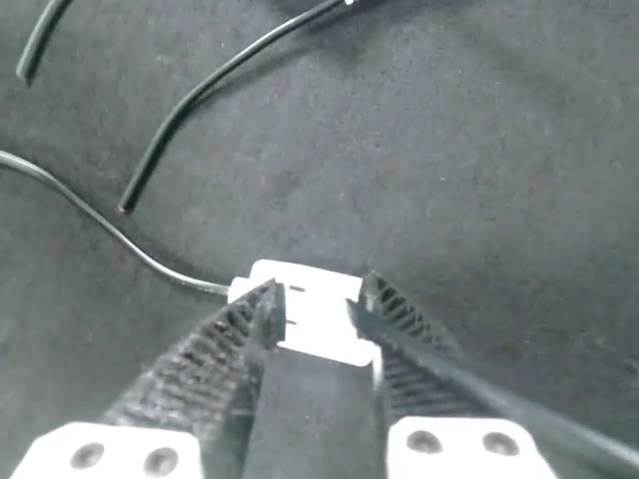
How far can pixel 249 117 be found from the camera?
0.19 m

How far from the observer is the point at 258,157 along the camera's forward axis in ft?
0.61

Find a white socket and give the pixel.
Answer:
[319,321]

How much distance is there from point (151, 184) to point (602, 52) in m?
0.18

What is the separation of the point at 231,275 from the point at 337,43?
0.10 metres

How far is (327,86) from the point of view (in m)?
0.18

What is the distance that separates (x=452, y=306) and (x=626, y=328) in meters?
0.06

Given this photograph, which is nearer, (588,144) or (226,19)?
(588,144)

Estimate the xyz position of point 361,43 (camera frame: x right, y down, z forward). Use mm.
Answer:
(20, -77, 185)

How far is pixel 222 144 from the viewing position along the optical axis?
0.624 ft

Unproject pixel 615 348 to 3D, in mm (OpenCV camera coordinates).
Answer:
(108, 41, 162)

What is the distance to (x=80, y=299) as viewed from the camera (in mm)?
194

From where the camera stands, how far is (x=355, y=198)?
0.18m

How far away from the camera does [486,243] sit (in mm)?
172

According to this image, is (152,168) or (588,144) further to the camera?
(152,168)

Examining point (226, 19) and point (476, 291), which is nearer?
point (476, 291)

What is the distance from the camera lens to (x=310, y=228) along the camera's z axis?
7.16 inches

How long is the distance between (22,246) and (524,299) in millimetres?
209
